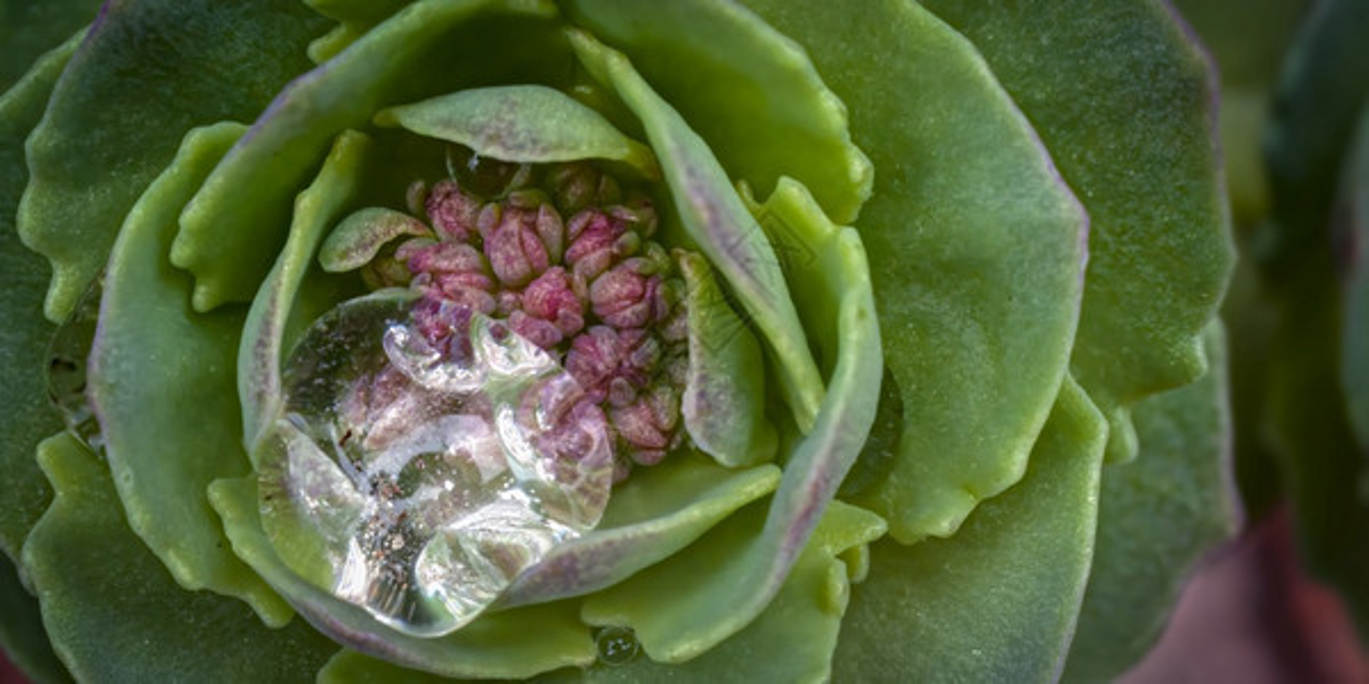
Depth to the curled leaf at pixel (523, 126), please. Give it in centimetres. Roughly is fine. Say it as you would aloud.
Five centimetres.
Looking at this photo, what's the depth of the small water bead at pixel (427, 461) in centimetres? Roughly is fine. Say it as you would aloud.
Five centimetres.
